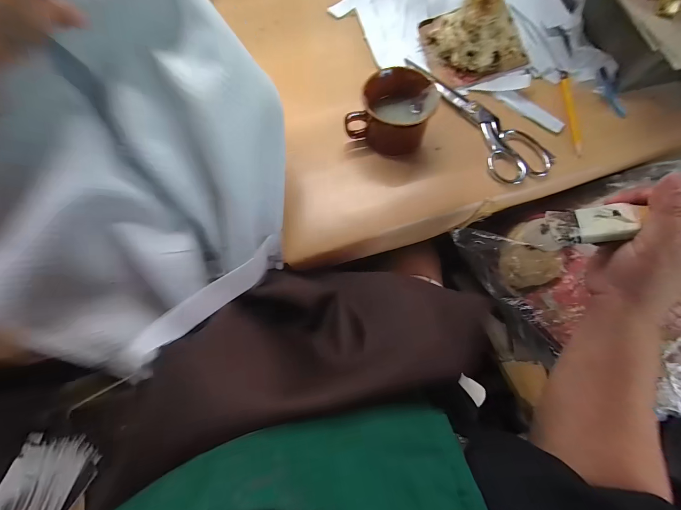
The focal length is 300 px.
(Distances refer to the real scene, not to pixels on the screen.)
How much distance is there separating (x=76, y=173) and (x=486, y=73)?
1.635 ft

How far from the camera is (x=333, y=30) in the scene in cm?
46.9

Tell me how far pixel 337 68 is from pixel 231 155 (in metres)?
0.260

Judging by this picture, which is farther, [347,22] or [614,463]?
[347,22]

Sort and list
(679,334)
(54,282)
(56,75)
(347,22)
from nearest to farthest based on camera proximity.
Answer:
(56,75) < (54,282) < (679,334) < (347,22)

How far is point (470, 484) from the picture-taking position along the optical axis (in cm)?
15.8

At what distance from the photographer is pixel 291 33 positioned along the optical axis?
465 mm

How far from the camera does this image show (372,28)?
0.465 m

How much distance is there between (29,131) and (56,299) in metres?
0.142

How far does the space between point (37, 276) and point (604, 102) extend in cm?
66.7

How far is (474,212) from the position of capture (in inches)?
14.86

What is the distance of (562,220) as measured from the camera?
25.7 centimetres

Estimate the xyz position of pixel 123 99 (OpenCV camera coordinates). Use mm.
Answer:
(-188, -135, 264)

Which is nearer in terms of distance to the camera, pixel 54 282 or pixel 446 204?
pixel 54 282

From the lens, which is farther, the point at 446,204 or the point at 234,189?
the point at 446,204

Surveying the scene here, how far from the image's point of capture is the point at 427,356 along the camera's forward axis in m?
0.262

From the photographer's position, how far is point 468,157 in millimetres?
385

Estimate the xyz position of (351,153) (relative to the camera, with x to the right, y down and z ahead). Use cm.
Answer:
(1.5, -13.5, 40.6)

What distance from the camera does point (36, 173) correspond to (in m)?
0.252

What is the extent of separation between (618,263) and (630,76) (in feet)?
1.083

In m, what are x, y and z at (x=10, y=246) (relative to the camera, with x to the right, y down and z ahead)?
(-0.272, -0.007, 0.252)

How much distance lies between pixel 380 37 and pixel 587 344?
0.473 meters

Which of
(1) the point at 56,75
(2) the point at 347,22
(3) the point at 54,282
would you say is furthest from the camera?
(2) the point at 347,22
